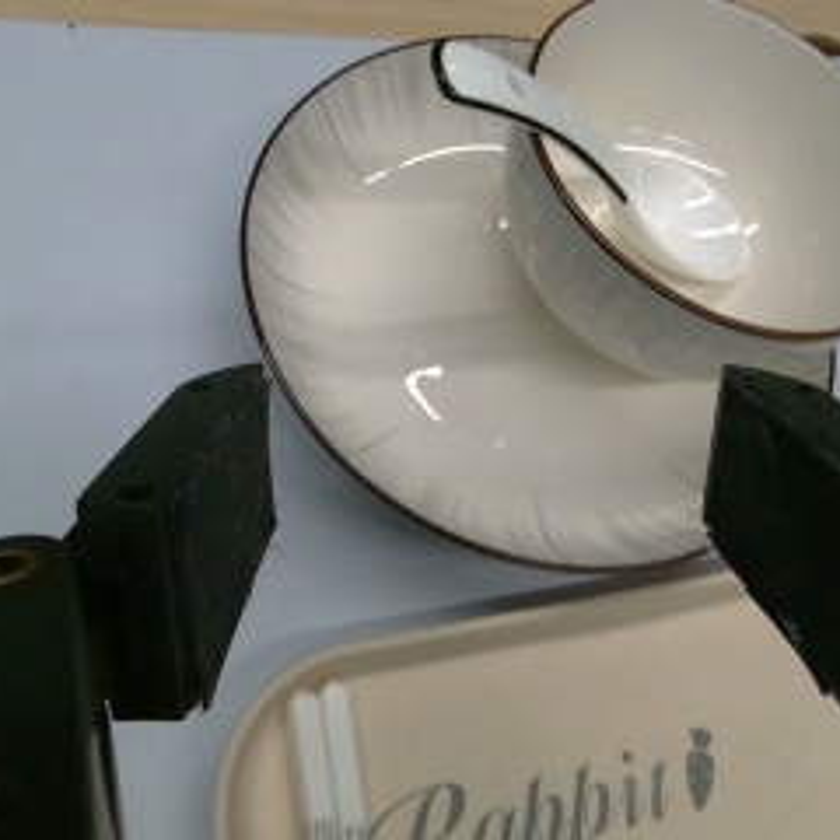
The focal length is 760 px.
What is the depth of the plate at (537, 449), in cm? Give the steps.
True size ~ 16.0 cm
Opposite edges: (282, 124), (645, 565)
Size in pixels = sqrt((645 - 282)**2 + (565 - 124)**2) = 571 px
Depth = focal length * true size / size in pixels = 760 * 16.0 / 571 = 21.3 cm
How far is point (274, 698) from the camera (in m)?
0.177
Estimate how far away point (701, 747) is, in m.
0.206
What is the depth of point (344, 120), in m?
0.238
